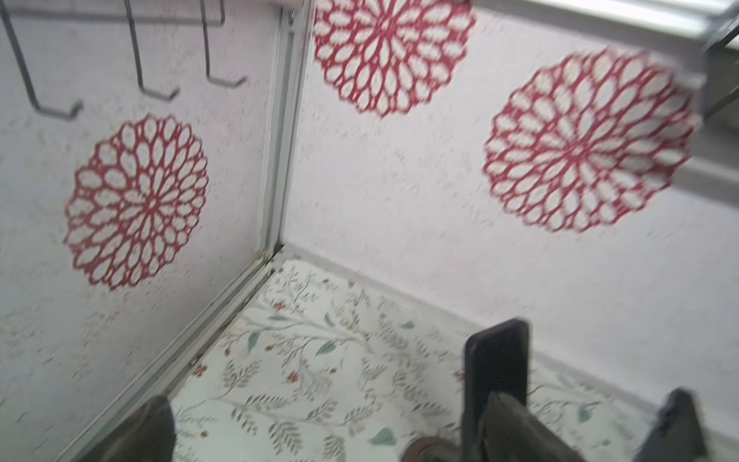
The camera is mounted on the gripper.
### How much distance separates the camera from the phone at (498, 367)?
A. 0.269 m
B. 0.158 m
A

### What's the depth to the spot at pixel (114, 459)?
A. 0.033 m
B. 0.065 m
C. 0.127 m
B

### Quick one: depth of the spot at pixel (28, 409)?
A. 0.076 m
B. 0.139 m
C. 0.254 m
D. 0.042 m
C

### Which one is closer to the lens, the spot at pixel (77, 270) or the spot at pixel (607, 346), in this image?
A. the spot at pixel (607, 346)
B. the spot at pixel (77, 270)
B

### Depth difference? the spot at pixel (643, 45) vs. the spot at pixel (513, 403).
A. 0.074 m
B. 0.288 m
C. 0.146 m
D. 0.570 m
B

### What depth does the camera see the spot at pixel (240, 5) at?
A. 0.238 m
B. 0.168 m
C. 0.336 m
C

